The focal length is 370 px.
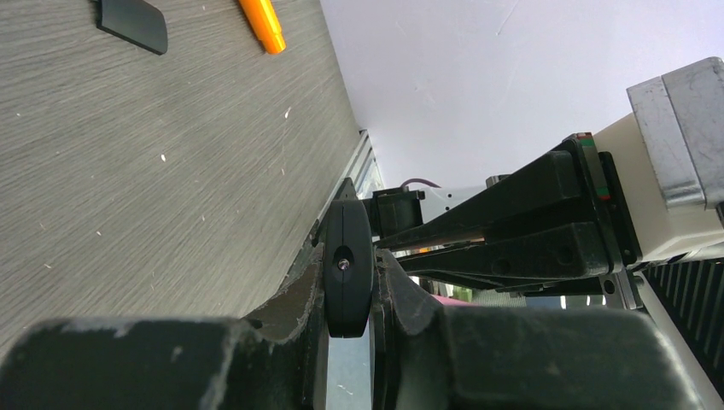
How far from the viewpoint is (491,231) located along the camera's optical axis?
19.2 cm

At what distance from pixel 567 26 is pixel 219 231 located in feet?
2.28

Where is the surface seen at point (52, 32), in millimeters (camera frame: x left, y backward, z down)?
(191, -225, -107)

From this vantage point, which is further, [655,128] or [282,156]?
[282,156]

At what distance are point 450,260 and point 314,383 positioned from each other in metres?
0.14

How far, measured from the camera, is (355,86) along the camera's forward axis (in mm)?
787

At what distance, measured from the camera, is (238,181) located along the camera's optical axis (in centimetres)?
38.1

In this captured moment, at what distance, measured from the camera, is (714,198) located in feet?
0.34

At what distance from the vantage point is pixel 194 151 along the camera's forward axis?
1.068ft

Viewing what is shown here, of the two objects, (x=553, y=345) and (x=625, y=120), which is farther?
(x=625, y=120)

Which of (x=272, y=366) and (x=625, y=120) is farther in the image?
(x=625, y=120)

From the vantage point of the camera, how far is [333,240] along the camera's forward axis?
106 millimetres

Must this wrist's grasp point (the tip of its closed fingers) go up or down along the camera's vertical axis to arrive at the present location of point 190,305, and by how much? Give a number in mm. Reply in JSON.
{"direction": "down", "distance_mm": 63}

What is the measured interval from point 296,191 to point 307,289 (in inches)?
16.18

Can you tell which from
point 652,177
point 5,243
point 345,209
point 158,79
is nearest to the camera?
point 345,209

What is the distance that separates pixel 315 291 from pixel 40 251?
0.20 meters

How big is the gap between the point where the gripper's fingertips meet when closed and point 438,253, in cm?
6.8

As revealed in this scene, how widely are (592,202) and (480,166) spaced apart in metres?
0.72

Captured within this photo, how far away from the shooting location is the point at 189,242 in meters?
0.31

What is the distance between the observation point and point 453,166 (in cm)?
85.6

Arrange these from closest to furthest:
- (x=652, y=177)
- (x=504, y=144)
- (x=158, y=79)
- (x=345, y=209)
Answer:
(x=345, y=209)
(x=652, y=177)
(x=158, y=79)
(x=504, y=144)

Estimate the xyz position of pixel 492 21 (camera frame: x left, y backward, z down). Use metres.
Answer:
(-0.243, -0.683, -0.343)

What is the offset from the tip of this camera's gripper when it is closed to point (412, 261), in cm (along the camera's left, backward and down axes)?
(-3.2, -5.8, 1.3)

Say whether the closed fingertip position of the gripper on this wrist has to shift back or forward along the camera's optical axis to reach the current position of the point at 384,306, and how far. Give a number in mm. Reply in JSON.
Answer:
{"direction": "back", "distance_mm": 65}

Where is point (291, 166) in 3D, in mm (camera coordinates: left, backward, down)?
(95, -495, -53)

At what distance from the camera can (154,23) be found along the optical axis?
0.29 meters

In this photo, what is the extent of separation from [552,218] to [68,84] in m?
0.29
